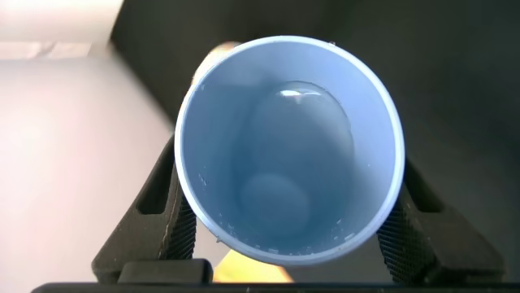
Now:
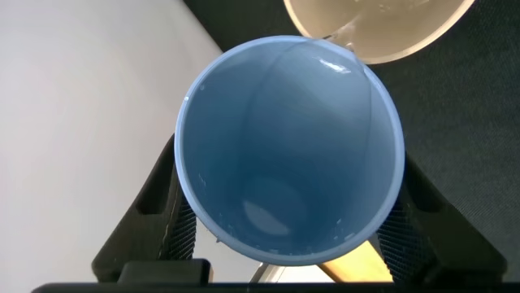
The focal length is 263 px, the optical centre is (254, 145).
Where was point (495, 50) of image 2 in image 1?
hidden
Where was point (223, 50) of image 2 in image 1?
hidden
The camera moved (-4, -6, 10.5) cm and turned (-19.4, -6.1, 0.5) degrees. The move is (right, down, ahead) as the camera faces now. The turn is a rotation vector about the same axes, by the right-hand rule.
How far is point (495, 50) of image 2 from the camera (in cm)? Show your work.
Match in image 1: hidden, so can't triangulate
Estimated depth ≈ 17.4 cm
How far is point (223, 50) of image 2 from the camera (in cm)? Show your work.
Match in image 1: hidden, so can't triangulate
Estimated depth ≈ 31.6 cm
